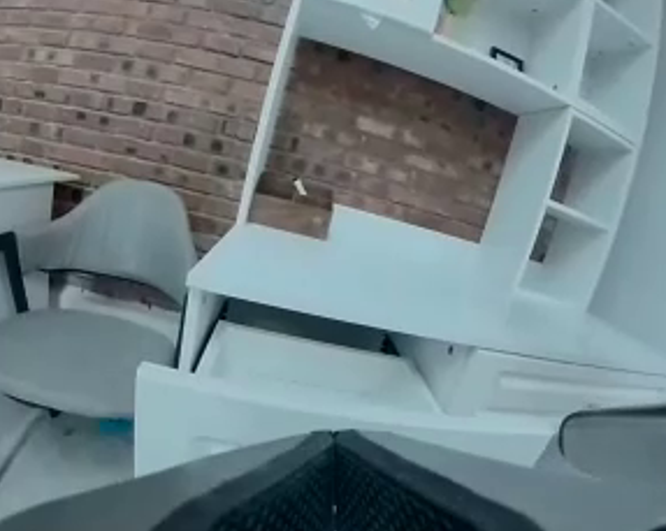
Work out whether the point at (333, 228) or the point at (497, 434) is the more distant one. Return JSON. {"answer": "point at (333, 228)"}
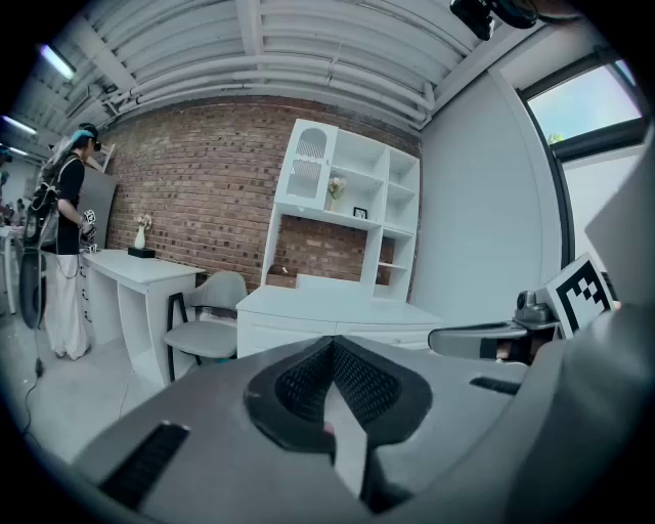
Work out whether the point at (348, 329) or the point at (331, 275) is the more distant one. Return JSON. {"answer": "point at (331, 275)"}
